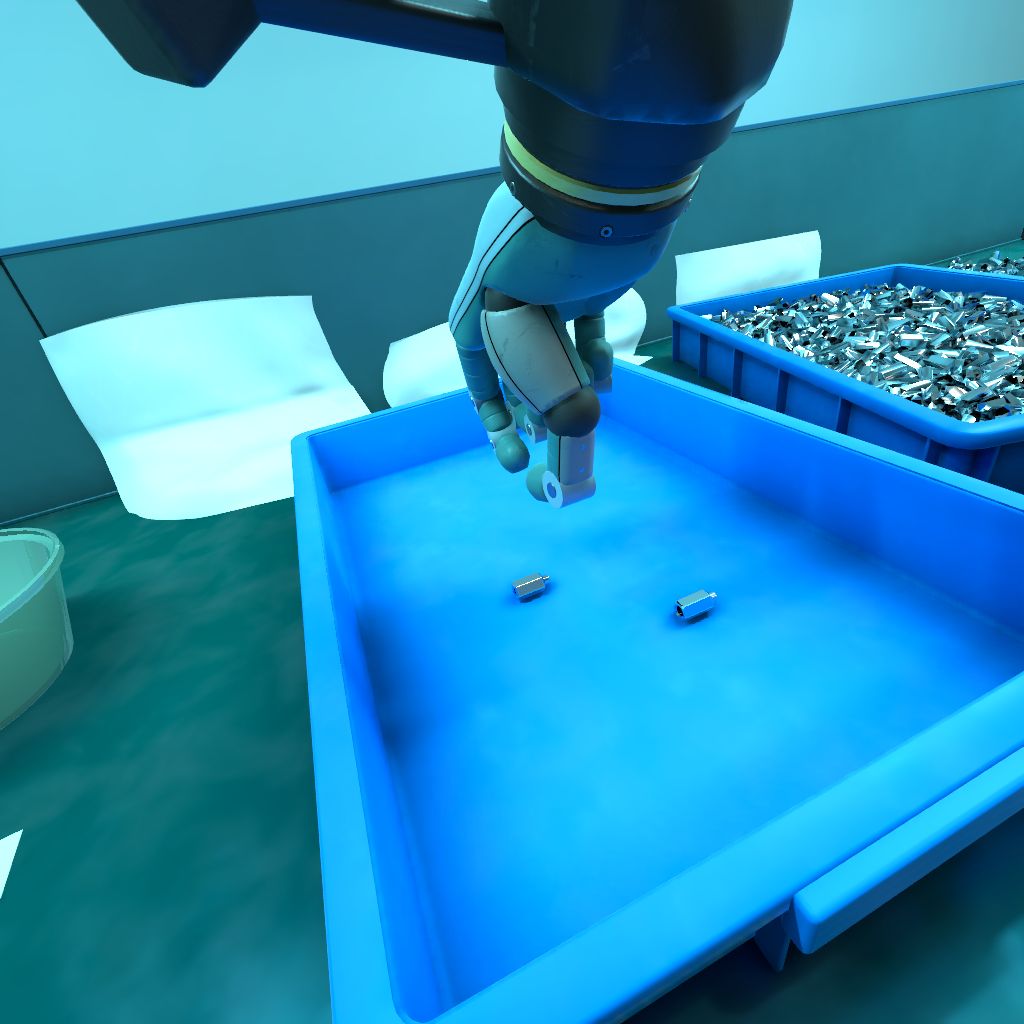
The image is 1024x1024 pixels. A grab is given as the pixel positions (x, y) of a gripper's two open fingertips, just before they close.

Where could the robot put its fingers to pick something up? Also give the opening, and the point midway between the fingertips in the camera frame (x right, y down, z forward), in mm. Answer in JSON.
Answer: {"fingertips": [[504, 568], [564, 615]], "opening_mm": 57, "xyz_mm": [12, 45, 296]}

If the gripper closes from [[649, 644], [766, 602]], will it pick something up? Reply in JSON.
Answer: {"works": false, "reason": "slips"}

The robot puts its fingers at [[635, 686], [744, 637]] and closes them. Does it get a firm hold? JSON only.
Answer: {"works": false, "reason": "misses"}

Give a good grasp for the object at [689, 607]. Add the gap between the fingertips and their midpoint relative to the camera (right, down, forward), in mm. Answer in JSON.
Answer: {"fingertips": [[678, 591], [717, 629]], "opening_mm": 32, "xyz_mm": [93, 49, 262]}

